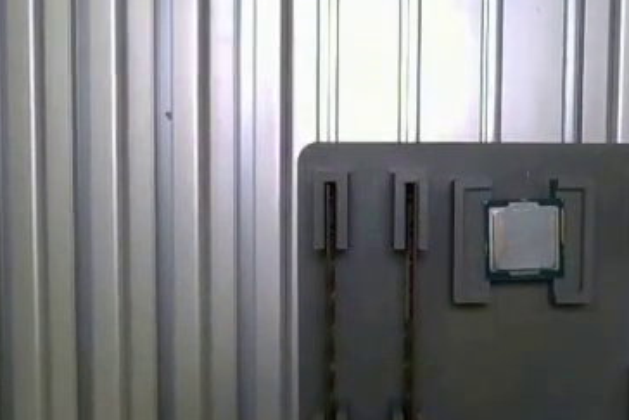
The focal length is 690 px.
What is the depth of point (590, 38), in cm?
32.4
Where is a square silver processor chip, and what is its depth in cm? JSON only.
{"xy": [524, 227], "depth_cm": 31.1}
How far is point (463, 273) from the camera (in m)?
0.32
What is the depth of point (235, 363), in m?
0.33
